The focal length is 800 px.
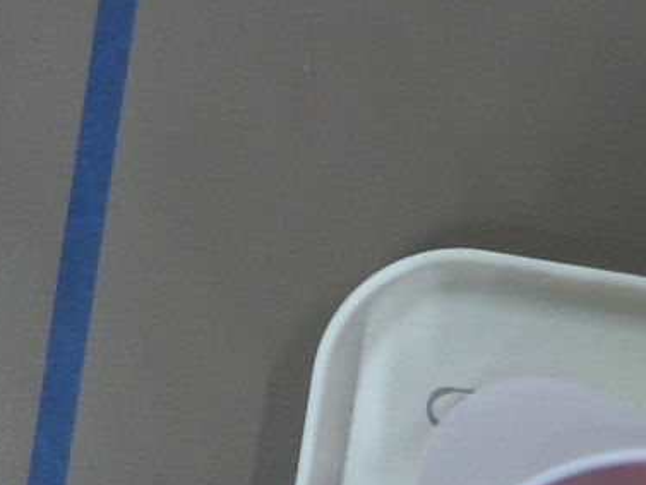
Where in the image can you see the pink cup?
[580,467]

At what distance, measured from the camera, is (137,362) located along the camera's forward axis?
0.206 m

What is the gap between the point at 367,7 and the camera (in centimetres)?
19.7

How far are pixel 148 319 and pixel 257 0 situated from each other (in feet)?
0.282

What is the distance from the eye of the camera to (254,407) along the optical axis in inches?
8.13

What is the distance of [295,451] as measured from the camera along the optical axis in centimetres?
20.7

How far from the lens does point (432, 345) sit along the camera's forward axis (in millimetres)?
202

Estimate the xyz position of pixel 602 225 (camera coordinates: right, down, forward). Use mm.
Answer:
(69, -4, 200)

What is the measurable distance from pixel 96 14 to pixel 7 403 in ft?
0.338

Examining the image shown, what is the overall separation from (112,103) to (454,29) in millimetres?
89

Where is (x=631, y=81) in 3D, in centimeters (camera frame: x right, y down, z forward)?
(7.6, -4.0, 19.7)

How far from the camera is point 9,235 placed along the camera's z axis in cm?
20.5

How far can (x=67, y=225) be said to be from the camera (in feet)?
0.669

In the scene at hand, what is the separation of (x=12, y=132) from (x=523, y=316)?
13.7 cm

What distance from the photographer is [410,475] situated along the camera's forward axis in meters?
0.205
